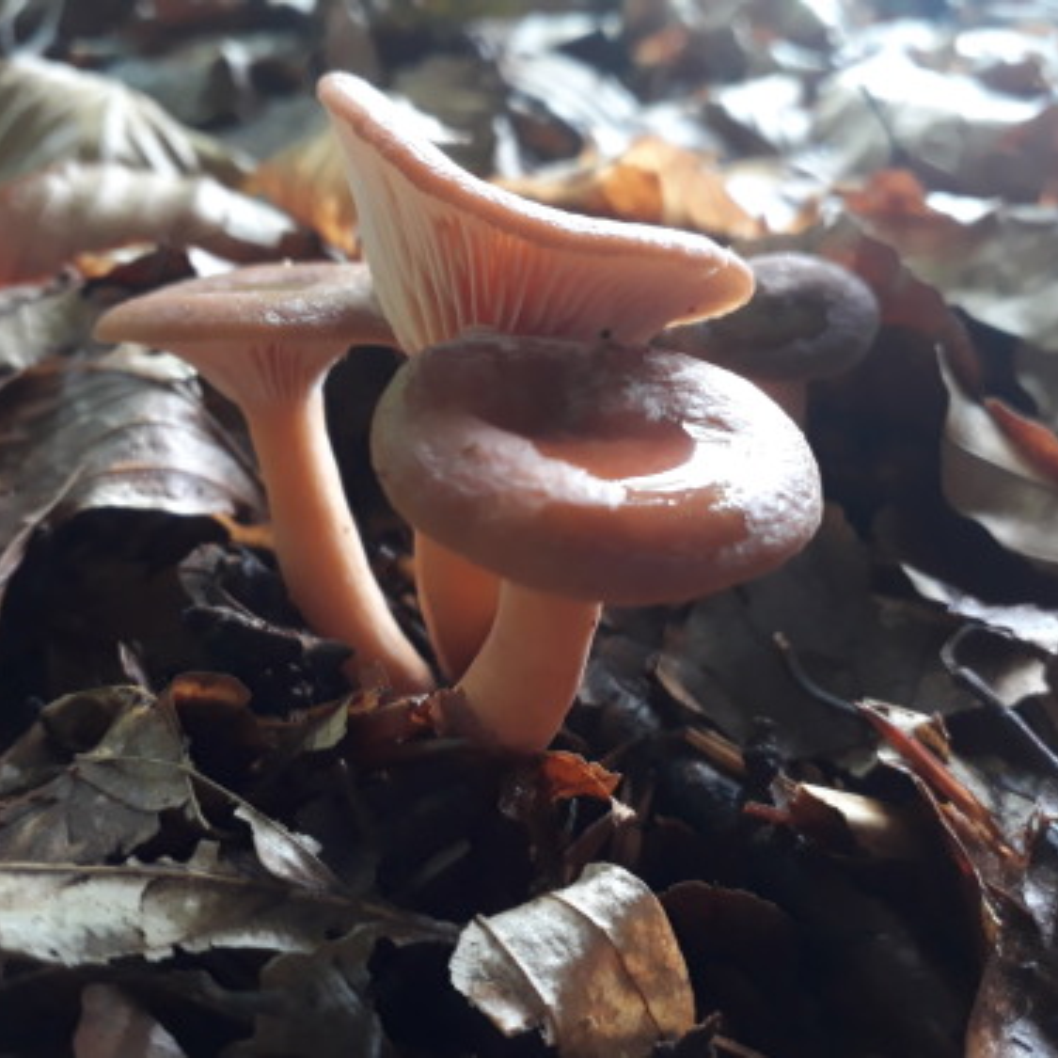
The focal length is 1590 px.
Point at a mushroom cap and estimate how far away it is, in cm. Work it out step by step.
Pixel: (593, 464)
Endpoints: (373, 424), (819, 509)
Apparent size = sqrt((819 - 373)**2 + (509 - 424)**2) = 454 px
Real size ~ 4.1 cm
Distance = focal length * real size / apparent size = 1590 * 4.1 / 454 = 14.4 cm
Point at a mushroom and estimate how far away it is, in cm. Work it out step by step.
Pixel: (500, 283)
Endpoints: (371, 86), (472, 655)
Apparent size = sqrt((472 - 371)**2 + (655 - 86)**2) = 578 px
Real size ~ 5.7 cm
Distance = focal length * real size / apparent size = 1590 * 5.7 / 578 = 15.7 cm
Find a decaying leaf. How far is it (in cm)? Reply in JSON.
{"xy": [102, 224], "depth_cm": 24.5}
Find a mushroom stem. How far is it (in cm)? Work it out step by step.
Pixel: (328, 548)
Endpoints: (272, 413), (393, 689)
Apparent size = sqrt((393 - 272)**2 + (689 - 413)**2) = 301 px
Real size ~ 3.6 cm
Distance = focal length * real size / apparent size = 1590 * 3.6 / 301 = 19.0 cm
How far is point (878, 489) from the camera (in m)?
0.222
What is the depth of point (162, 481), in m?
0.198
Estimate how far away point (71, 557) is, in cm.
20.0
